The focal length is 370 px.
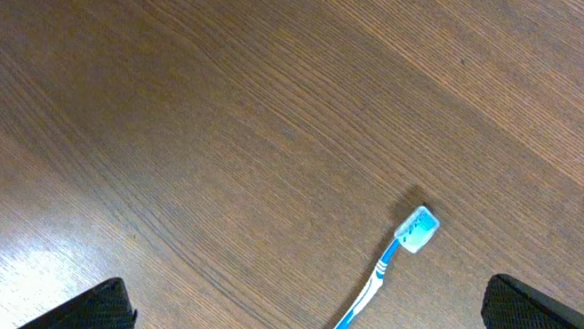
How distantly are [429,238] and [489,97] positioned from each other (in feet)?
0.441

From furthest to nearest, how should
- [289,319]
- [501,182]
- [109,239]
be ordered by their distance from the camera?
[109,239] → [289,319] → [501,182]

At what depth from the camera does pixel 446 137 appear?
0.320 metres

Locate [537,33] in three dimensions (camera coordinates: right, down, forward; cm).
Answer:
(21.5, -11.5, 31.0)

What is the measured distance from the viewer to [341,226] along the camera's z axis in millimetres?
332

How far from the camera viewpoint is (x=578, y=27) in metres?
0.306

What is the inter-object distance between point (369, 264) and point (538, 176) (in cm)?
16.6

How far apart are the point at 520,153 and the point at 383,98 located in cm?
12.9

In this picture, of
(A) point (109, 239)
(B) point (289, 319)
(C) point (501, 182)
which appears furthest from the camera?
(A) point (109, 239)

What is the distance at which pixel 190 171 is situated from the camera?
1.153 feet

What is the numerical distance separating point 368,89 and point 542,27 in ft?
0.525

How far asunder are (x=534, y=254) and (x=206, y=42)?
351 millimetres

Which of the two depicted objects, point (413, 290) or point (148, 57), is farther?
point (148, 57)

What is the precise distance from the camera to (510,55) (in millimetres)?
313

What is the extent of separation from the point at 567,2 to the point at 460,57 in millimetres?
103

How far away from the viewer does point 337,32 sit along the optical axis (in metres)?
0.334

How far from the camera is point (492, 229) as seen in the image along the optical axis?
12.39 inches

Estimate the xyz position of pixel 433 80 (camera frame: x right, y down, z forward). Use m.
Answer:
(0.126, -0.074, 0.322)

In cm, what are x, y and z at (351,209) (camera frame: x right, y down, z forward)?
(5.4, 4.1, 33.1)

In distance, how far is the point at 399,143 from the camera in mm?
326

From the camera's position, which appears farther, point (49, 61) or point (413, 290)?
point (49, 61)

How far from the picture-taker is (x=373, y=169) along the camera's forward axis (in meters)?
0.329

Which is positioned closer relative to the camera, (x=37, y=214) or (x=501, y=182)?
(x=501, y=182)
